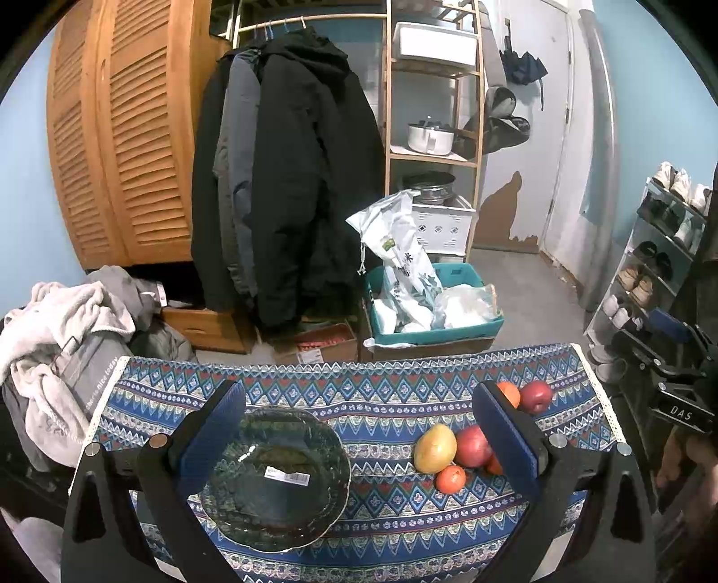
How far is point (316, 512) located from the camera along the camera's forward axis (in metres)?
0.32

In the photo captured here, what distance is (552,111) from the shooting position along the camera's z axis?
3.575 feet

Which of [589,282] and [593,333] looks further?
[589,282]

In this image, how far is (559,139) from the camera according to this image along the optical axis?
1201mm

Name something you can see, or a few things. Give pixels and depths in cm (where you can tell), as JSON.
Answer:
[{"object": "green glass bowl", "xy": [278, 480]}, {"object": "desk", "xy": [359, 395], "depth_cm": 47.0}]

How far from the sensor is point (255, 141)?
499 mm

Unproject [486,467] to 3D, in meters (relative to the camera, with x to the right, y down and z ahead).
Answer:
(0.221, 0.283, 0.373)

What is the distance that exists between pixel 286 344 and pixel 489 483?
2.471 feet

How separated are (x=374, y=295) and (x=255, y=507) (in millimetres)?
621

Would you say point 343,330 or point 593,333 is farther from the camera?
point 593,333

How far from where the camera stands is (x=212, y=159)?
522 millimetres

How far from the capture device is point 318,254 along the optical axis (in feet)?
2.42

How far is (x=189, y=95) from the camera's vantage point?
0.43 m

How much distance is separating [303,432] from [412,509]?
21.4 cm

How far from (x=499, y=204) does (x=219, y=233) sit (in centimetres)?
166.0

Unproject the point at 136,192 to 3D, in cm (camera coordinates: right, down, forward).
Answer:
(-66.9, -33.4, 58.5)

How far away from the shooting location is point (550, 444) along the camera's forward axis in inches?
2.39

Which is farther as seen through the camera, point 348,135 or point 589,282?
point 589,282
